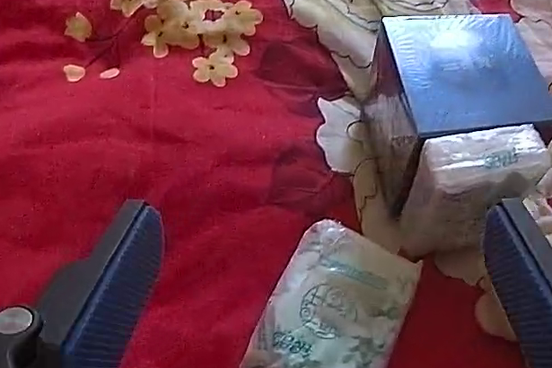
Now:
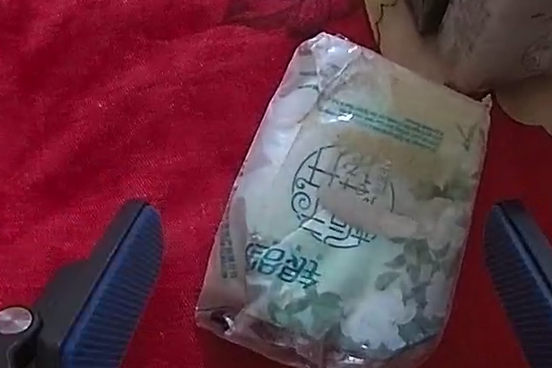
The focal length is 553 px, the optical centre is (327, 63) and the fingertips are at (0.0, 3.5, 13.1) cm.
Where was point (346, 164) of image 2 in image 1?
[331, 294]
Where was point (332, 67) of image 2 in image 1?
[328, 240]
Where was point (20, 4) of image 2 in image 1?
[141, 178]
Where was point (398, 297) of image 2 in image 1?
[353, 367]
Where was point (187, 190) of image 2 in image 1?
[239, 299]
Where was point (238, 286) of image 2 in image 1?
[266, 354]
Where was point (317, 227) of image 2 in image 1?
[313, 326]
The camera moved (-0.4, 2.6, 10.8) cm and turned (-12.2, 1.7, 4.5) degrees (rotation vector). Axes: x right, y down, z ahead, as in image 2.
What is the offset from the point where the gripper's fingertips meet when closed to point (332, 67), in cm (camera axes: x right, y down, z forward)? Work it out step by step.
In image 1: (328, 240)
Lens distortion: too large to triangulate
Depth ≈ 13.8 cm
Right of the camera = (x - centre x) * depth / focal length = (332 - 327) * 13.8 / 553 = 0.1 cm
Down from the camera = (y - centre y) * depth / focal length = (67 - 63) * 13.8 / 553 = 0.1 cm
From the fingertips = (right, down, depth) - fingertips = (0.1, 0.1, 13.8) - (0.0, 3.5, 13.1) = (0.1, -3.4, 0.7) cm
Between the fingers? no
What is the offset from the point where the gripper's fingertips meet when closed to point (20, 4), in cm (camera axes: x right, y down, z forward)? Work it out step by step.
In image 1: (141, 178)
Lens distortion: too large to triangulate
Depth ≈ 14.4 cm
Right of the camera ≈ -9.0 cm
Down from the camera ≈ -1.8 cm
From the fingertips = (right, down, depth) - fingertips = (-9.0, -1.8, 14.4) - (0.0, 3.5, 13.1) = (-9.0, -5.3, 1.3) cm
Between the fingers? no
